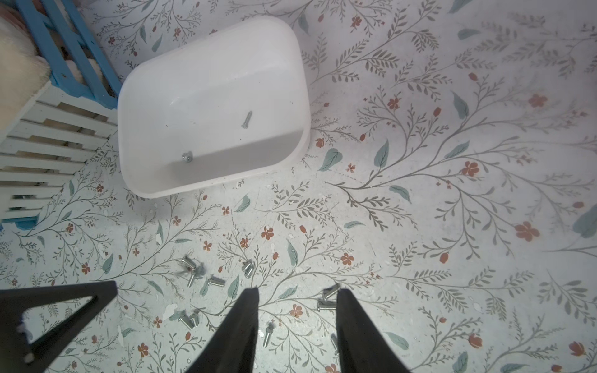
Is 40 cm more than the distance from the fingertips to the screw at (328, 293)?
Answer:
yes
The crib at (57, 132) — how much sideways and how much up or down to line up? I need it in cm.
Answer:
Needs 34.7 cm left and 1.3 cm up to point at the crib at (57, 132).
What distance along the pointing axis separates the jaws from the crib at (57, 132)? I need it in cm.
Answer:
23.3 cm.
